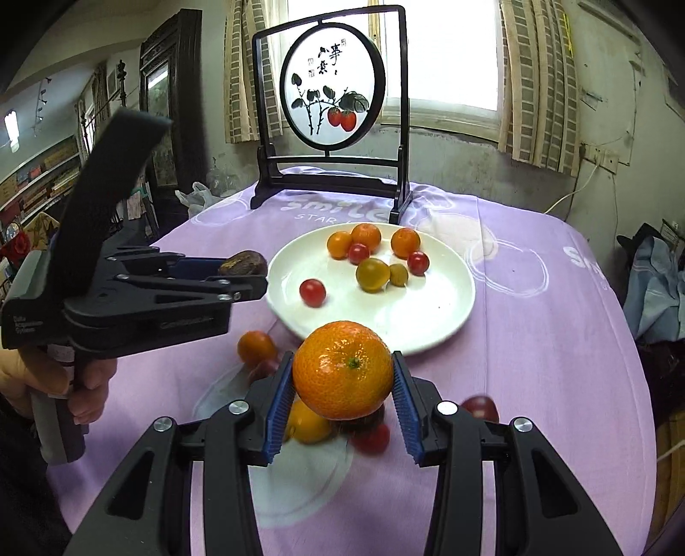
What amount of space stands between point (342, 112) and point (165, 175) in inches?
61.48

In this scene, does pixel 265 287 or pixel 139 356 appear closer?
pixel 265 287

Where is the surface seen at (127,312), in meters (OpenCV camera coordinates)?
(-0.083, 0.008, 0.075)

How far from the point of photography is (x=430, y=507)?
0.140m

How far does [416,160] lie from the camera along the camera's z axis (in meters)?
1.015

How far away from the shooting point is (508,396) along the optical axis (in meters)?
0.205

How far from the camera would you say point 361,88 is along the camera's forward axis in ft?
1.226

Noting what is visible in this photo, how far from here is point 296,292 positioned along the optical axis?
0.326 m

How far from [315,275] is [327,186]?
30.5 centimetres

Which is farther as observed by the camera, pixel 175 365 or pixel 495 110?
pixel 495 110

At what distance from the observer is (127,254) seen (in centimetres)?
13.4

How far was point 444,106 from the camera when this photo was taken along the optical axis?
84.0 centimetres

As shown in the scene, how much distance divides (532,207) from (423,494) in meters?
1.179

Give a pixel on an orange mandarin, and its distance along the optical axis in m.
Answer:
[342,370], 0.096 m

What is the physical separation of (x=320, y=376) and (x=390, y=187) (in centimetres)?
50.4

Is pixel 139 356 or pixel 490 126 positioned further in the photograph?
pixel 490 126

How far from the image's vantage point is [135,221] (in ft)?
4.831

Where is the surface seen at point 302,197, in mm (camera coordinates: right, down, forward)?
(-100, -225, 600)
